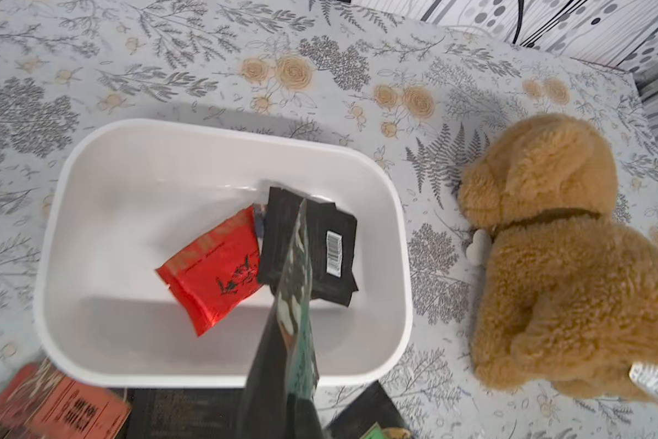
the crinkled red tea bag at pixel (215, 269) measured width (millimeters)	71
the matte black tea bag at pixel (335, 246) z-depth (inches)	13
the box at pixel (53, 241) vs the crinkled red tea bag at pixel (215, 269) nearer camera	box
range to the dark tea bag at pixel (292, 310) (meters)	0.12
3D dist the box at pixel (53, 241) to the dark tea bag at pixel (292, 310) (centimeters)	17
